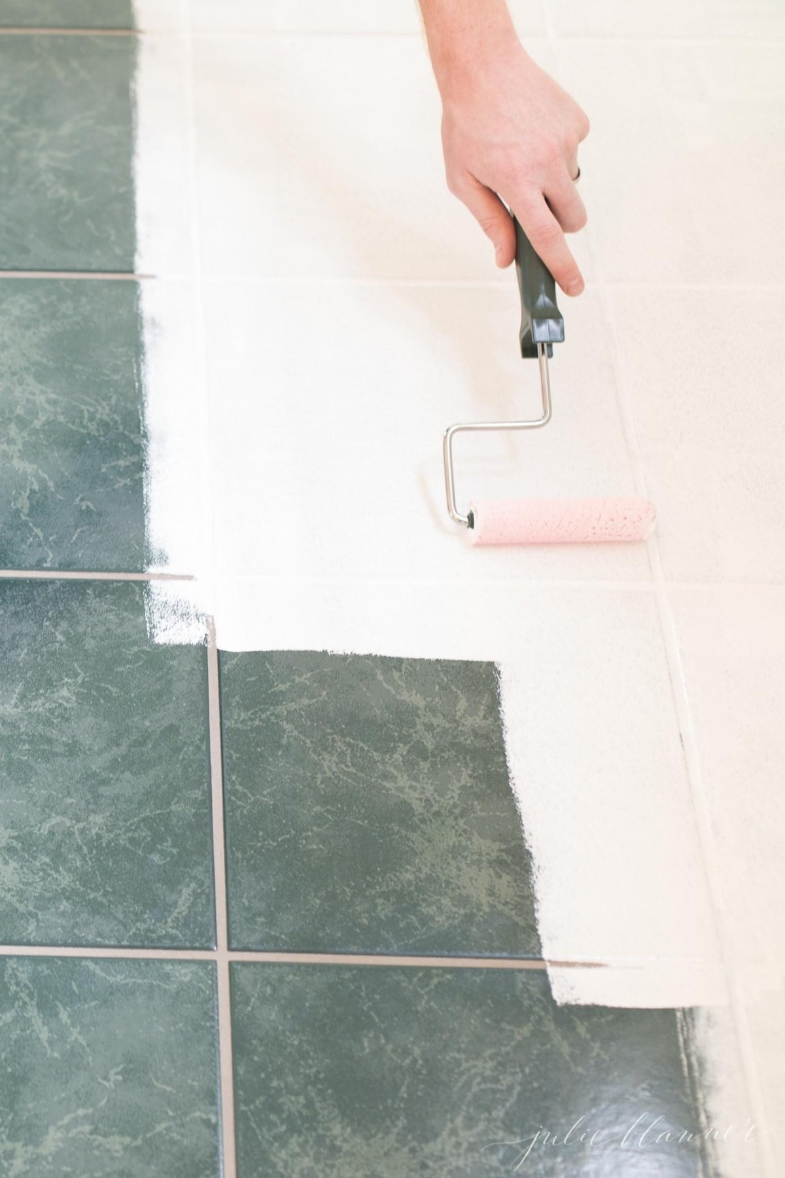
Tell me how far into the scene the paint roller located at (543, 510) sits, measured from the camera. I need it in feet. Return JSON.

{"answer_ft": 4.2}

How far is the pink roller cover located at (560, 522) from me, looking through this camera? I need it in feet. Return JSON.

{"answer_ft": 4.2}

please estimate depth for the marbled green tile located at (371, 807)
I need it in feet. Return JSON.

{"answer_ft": 3.9}

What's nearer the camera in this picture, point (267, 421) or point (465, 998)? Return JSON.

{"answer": "point (465, 998)"}

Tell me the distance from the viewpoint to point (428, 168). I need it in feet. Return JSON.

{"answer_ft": 5.0}

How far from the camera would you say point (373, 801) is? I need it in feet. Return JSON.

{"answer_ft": 3.9}

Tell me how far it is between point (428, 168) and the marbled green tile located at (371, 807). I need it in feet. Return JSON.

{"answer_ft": 2.1}

